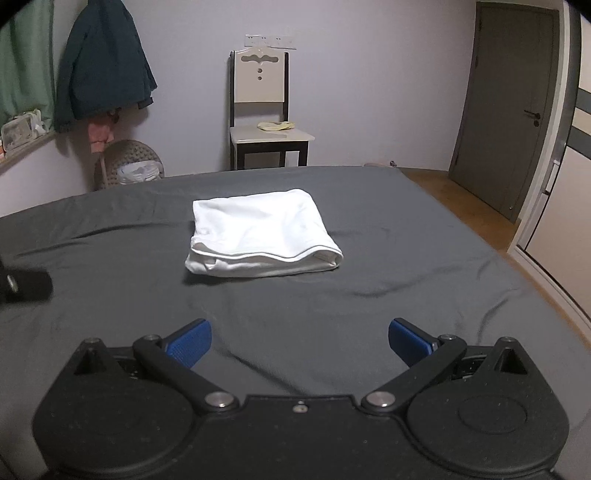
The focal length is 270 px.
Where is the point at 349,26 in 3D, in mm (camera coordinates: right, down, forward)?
(347, -1707, 1471)

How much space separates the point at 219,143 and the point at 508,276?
1827mm

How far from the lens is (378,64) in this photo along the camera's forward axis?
1727mm

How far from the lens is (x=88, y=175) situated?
136.0cm

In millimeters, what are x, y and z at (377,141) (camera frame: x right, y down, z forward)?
(645, -994, 2146)

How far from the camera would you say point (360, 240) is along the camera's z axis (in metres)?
0.448

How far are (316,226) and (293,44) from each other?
1.758m

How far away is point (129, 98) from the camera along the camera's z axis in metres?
1.030

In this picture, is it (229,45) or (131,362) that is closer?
(131,362)

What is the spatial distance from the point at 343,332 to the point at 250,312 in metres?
0.112

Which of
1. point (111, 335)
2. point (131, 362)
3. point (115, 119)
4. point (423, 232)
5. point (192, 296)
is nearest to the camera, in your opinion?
point (131, 362)

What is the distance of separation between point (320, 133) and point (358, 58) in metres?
0.705

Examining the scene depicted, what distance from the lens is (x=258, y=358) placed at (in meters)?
0.266

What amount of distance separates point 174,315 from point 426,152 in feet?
9.040

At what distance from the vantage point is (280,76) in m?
1.522

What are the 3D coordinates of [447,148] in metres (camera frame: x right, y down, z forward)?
(1.551, -1.159, 2.462)

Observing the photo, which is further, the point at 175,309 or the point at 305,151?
the point at 305,151

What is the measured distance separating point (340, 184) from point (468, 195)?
2467 millimetres

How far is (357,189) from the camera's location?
60.2cm

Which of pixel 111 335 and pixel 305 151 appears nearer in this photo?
pixel 111 335

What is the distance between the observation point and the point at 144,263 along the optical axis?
1.205ft

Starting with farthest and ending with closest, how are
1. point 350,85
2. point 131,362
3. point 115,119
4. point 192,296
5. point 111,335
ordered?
point 350,85 > point 115,119 > point 192,296 > point 111,335 > point 131,362

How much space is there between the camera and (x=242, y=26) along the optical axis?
1.270 meters
